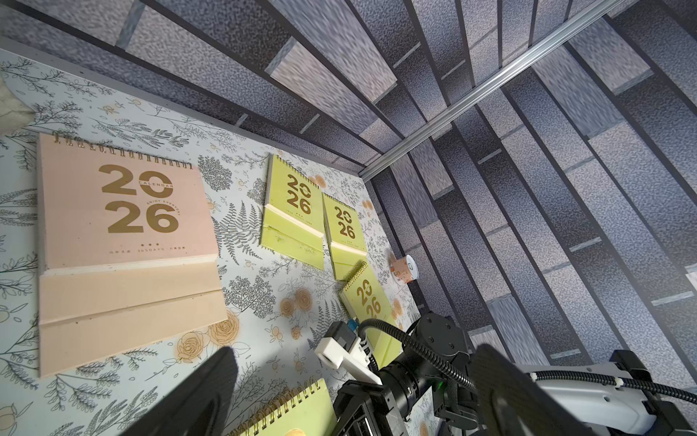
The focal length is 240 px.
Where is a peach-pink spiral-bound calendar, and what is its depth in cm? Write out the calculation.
Location: (129, 280)
Endpoints: (131, 151), (132, 348)
Apparent size = sqrt((132 - 131)^2 + (348 - 151)^2) = 197 px
Actual size ≈ 21.1 cm
Distance from the camera = focal length * actual size / apparent size = 240 * 21.1 / 197 = 25.7 cm
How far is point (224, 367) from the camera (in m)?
0.088
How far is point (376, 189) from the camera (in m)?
0.994
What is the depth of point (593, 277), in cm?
65.2
